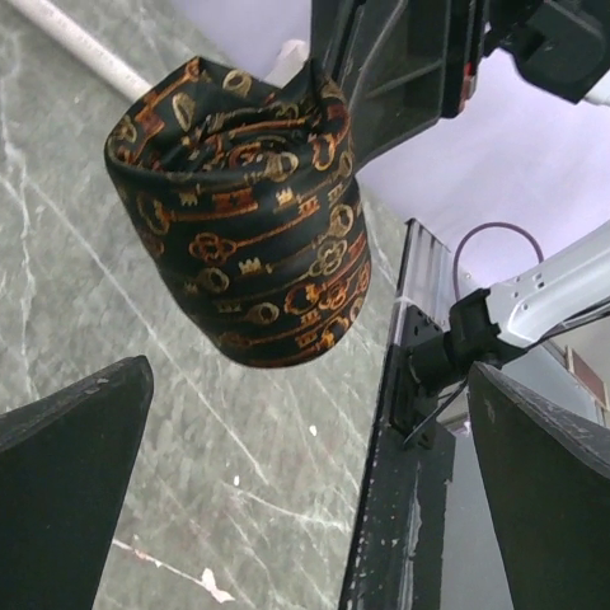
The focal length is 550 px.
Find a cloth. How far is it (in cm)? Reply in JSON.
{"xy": [247, 234], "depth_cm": 13.3}
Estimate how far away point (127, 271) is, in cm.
48.1
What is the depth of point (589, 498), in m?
0.080
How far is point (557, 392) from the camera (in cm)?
97.8
